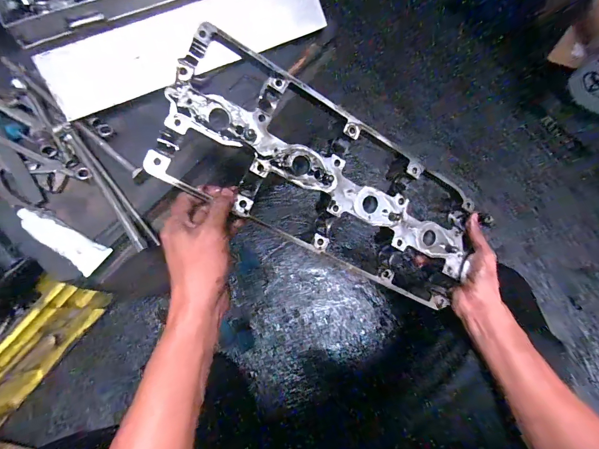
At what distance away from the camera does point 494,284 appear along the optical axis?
43.7cm

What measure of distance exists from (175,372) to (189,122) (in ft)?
0.776

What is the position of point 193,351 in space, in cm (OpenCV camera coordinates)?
(-8.7, 10.4, 26.4)

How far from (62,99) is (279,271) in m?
0.534

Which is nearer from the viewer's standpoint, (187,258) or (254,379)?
(187,258)

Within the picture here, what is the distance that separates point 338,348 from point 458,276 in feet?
1.196

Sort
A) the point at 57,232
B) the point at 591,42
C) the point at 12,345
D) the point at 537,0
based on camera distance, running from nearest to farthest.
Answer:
the point at 591,42 < the point at 537,0 < the point at 57,232 < the point at 12,345

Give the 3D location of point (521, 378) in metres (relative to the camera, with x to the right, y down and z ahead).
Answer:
(0.263, 0.183, 0.398)

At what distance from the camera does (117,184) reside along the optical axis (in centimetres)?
47.6

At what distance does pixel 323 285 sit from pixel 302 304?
0.068 meters

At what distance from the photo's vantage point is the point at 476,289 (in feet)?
1.456

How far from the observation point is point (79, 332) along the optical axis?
2.343ft

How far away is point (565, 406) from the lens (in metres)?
0.371

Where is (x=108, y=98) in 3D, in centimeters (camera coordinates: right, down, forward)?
(-30.6, -20.3, 49.5)

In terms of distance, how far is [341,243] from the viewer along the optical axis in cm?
41.0

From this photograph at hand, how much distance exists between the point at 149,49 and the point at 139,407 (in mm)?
506

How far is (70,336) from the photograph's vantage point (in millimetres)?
705

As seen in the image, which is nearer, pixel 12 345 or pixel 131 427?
pixel 131 427

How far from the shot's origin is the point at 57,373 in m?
0.708

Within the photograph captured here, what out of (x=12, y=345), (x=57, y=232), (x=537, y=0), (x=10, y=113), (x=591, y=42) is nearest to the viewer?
(x=591, y=42)

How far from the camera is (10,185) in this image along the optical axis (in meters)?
0.469

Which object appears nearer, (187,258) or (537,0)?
(187,258)

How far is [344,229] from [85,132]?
1.392 ft
